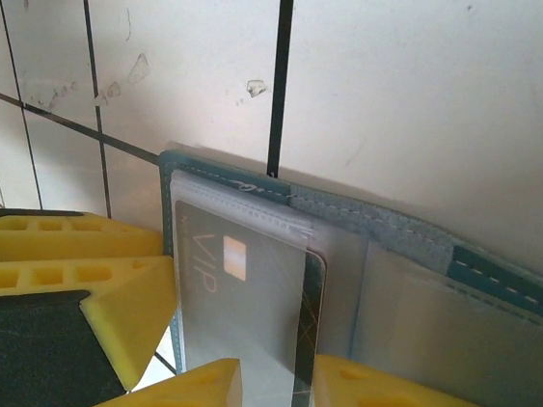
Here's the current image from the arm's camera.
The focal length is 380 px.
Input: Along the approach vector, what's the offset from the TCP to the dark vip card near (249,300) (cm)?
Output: 1.8 cm
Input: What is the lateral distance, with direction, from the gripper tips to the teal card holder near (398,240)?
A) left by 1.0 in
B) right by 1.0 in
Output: B
